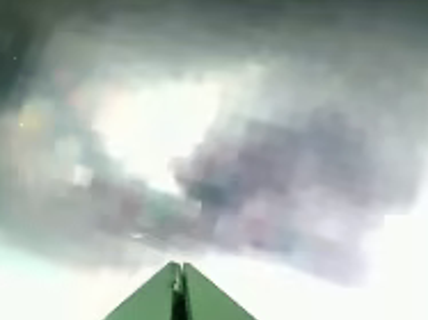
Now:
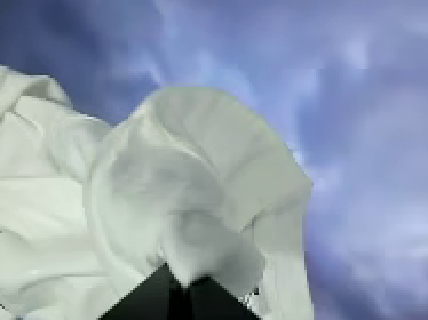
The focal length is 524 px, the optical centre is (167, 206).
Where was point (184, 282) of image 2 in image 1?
moved
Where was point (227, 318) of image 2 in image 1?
on the gripper
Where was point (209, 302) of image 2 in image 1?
on the gripper
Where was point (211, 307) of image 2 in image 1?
on the gripper
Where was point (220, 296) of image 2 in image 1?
on the gripper
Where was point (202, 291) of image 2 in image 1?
on the gripper
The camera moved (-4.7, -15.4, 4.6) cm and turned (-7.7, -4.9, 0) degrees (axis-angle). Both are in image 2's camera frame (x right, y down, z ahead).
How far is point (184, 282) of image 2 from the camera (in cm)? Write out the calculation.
Match in image 1: it moved, so can't triangulate
Estimated depth: about 14.8 cm
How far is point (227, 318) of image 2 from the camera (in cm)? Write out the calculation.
Match in image 1: it moves with the camera, so can't triangulate
Estimated depth: about 12.3 cm
